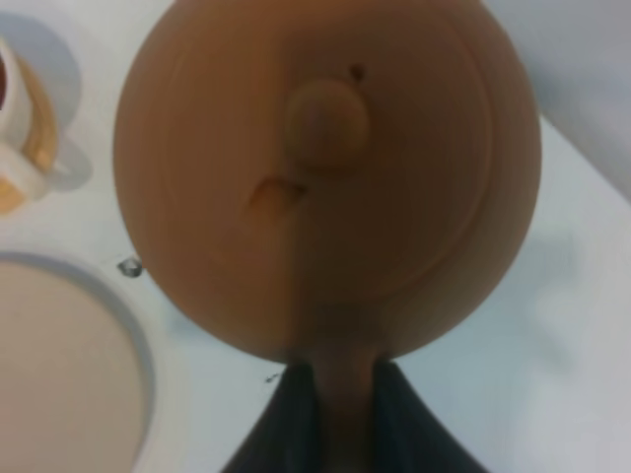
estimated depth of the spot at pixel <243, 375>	25 cm.
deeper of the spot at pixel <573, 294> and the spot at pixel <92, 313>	The spot at pixel <573, 294>.
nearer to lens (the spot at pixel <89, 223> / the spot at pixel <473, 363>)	The spot at pixel <89, 223>.
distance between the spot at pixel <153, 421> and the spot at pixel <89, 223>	8 cm.
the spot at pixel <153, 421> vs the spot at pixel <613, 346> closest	The spot at pixel <153, 421>.
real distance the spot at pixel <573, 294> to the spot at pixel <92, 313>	22 cm.
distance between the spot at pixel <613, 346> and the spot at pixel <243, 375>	18 cm.
